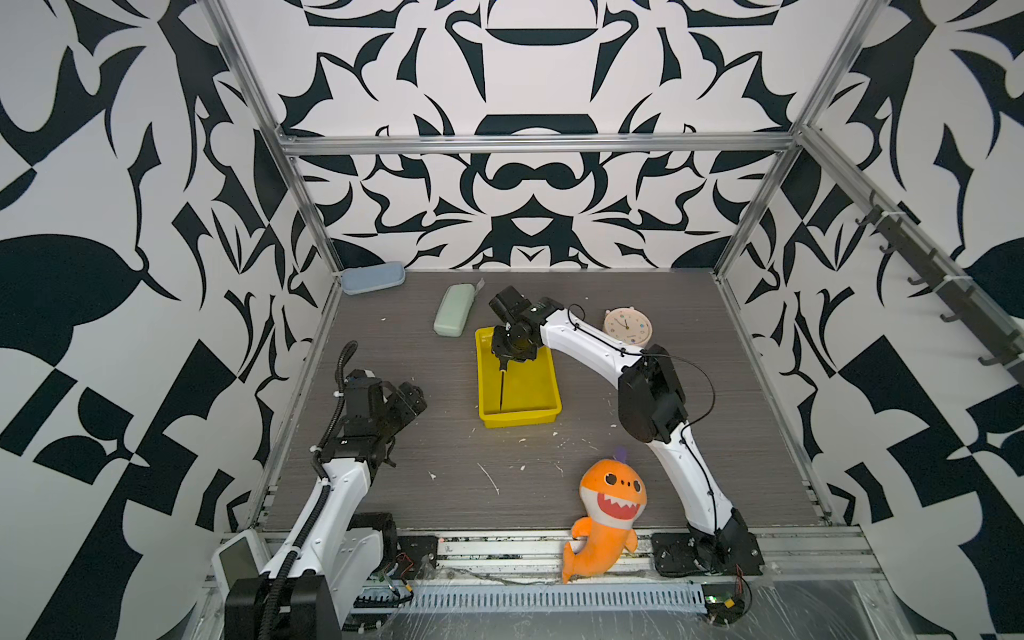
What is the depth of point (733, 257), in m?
1.209
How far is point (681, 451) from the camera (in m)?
0.619
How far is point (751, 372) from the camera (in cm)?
102.6
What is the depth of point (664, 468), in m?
0.664
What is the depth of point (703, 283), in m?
1.238
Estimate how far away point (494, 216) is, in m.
1.141
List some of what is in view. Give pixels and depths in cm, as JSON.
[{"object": "green zippered case", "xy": [453, 314], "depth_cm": 108.5}, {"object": "orange shark plush toy", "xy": [612, 488], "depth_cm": 75.1}]
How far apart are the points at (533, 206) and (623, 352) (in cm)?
61.1
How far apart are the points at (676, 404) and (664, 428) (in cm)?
4.3
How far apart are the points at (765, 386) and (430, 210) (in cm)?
100.4
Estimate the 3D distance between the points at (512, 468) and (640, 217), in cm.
75.5
